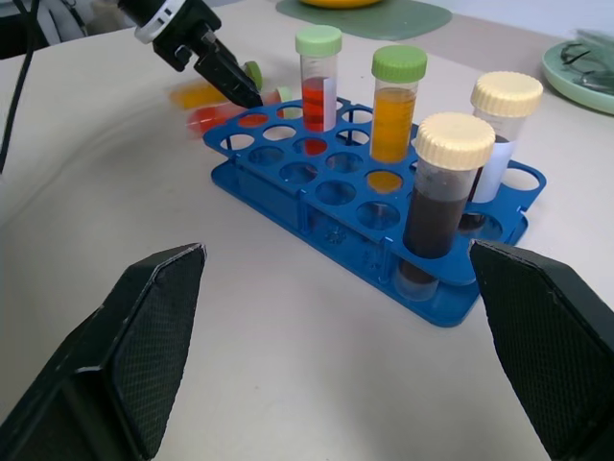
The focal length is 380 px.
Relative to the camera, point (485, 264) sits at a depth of 90 millimeters.
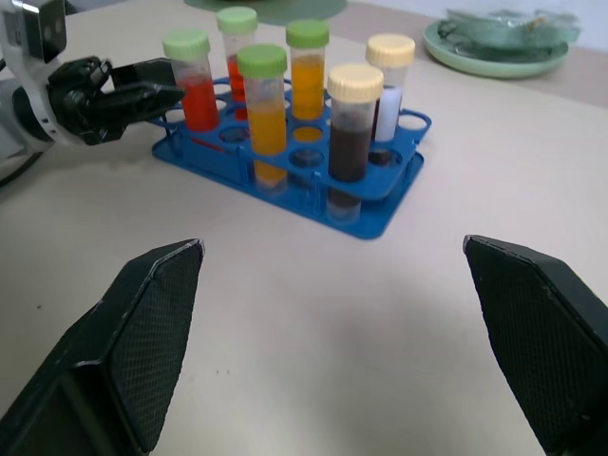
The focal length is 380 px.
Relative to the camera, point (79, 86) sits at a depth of 286 millimeters.
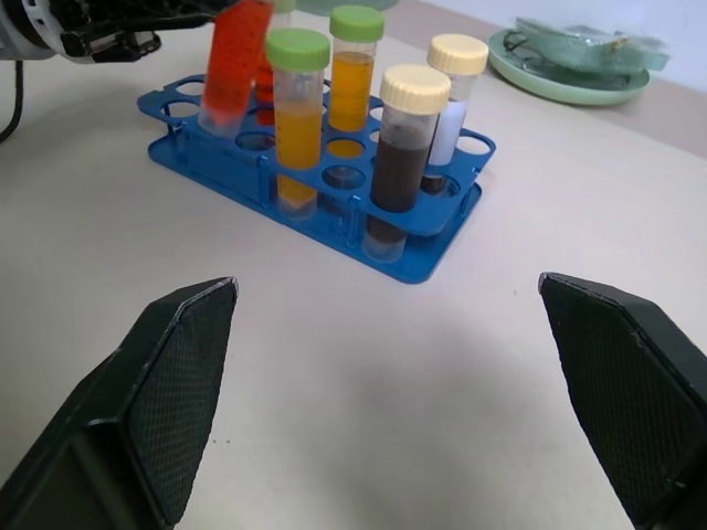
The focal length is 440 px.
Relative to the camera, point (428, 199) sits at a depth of 263 millimeters.
